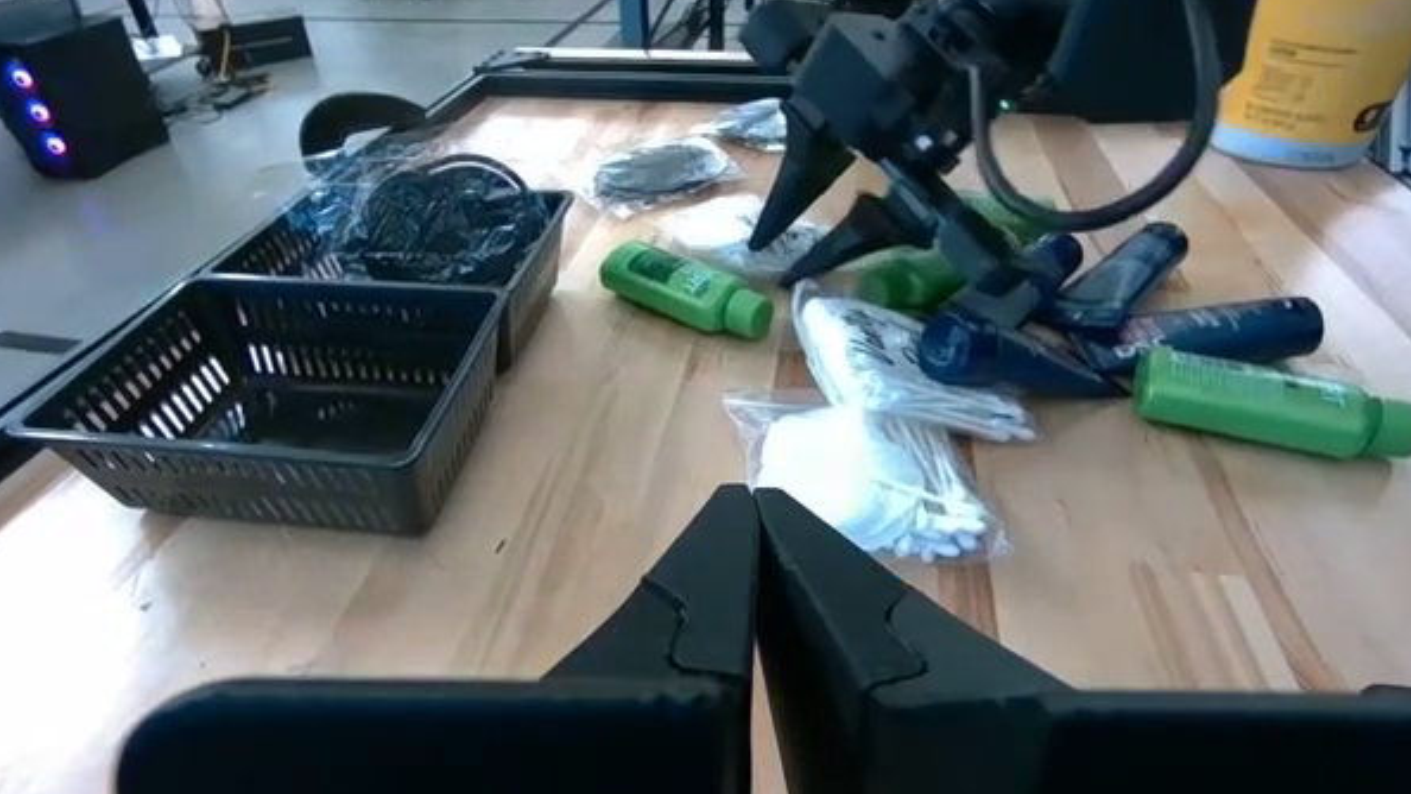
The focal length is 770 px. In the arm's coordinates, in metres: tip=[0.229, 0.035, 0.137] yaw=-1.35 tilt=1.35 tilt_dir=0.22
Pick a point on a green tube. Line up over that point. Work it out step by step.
Green tube: pixel (1229, 398)
Spot straight below the gripper: below the image
Error right in the image ≈ 0.222 m
Error up in the image ≈ 0.190 m
Image right, in the arm's axes = (cos(yaw), sin(yaw)) = (cos(-1.35), sin(-1.35)) = (0.219, -0.976)
Image up, in the arm's axes = (-sin(yaw), cos(yaw)) = (0.976, 0.219)
Move = error right · image right + error up · image up = 0.222 · (0.219, -0.976) + 0.190 · (0.976, 0.219) = (0.234, -0.175) m
Target = tip + move = (0.229, 0.035) + (0.234, -0.175) = (0.463, -0.140) m
Distance to move = √(0.234² + (-0.175)²) = 0.292 m
Lined up before the move (within 0.02 m)? 0.292 ≥ 0.02, so no
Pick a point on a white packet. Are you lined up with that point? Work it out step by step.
White packet: pixel (858, 338)
Spot straight below the gripper: below the image
Error right in the image ≈ 0.068 m
Error up in the image ≈ 0.218 m
Image right, in the arm's axes = (cos(yaw), sin(yaw)) = (cos(-1.35), sin(-1.35)) = (0.219, -0.976)
Image up, in the arm's axes = (-sin(yaw), cos(yaw)) = (0.976, 0.219)
Move = error right · image right + error up · image up = 0.068 · (0.219, -0.976) + 0.218 · (0.976, 0.219) = (0.228, -0.019) m
Target = tip + move = (0.229, 0.035) + (0.228, -0.019) = (0.457, 0.016) m
Distance to move = √(0.228² + (-0.019)²) = 0.229 m
Lined up (within 0.02 m)? 0.229 ≥ 0.02, so no
